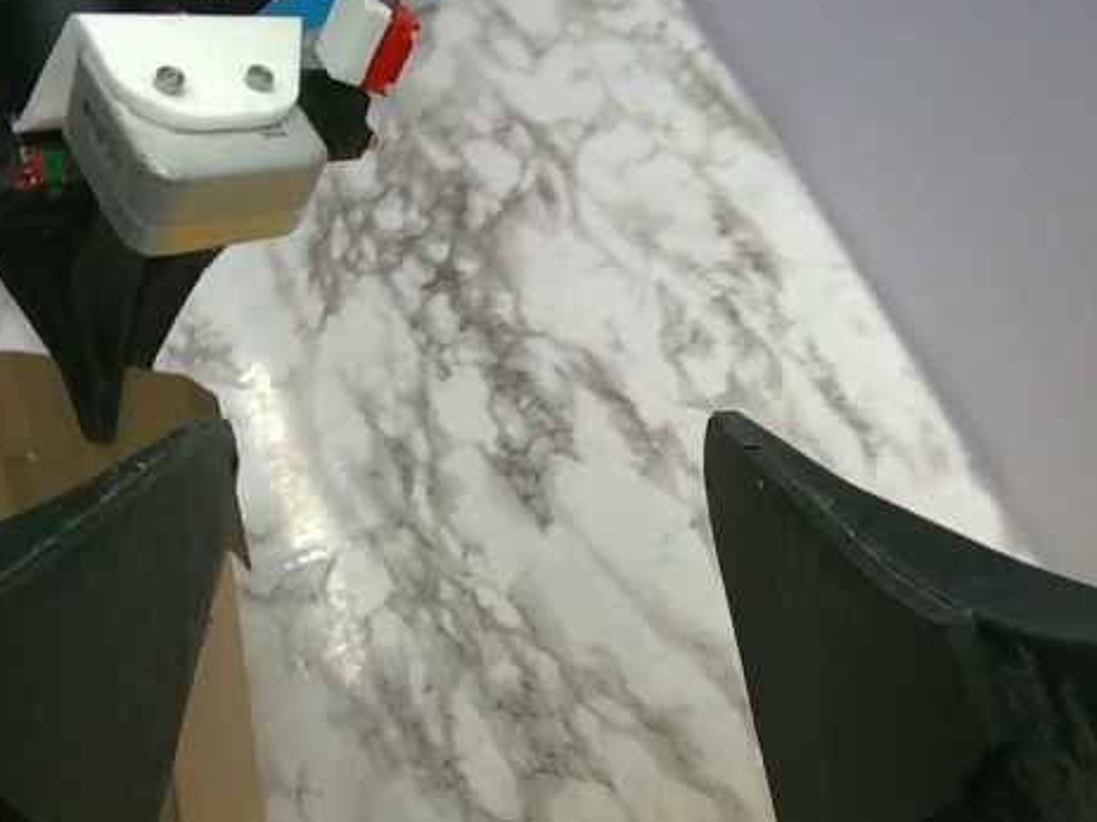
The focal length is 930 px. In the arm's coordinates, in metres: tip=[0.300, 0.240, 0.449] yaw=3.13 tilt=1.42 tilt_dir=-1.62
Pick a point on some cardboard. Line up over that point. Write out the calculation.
Cardboard: pixel (31, 453)
Going straight down, the gripper lands at: (327, 742)
Error right in the picture: about -0.131 m
Error up in the picture: about 0.079 m
Picture right, in the arm's axes = (cos(yaw), sin(yaw)) = (cos(3.13), sin(3.13)) = (-1.000, 0.012)
Picture up, in the arm's axes = (-sin(yaw), cos(yaw)) = (-0.012, -1.000)
Move = error right * picture right + error up * picture up = -0.131 * (-1.000, 0.012) + 0.079 * (-0.012, -1.000) = (0.130, -0.081) m
Target = tip + move = (0.300, 0.240) + (0.130, -0.081) = (0.430, 0.159) m
Distance to move = sqrt(0.130^2 + (-0.081)^2) = 0.153 m
Lined up before moving (within 0.02 m)? 0.153 >= 0.02, so no
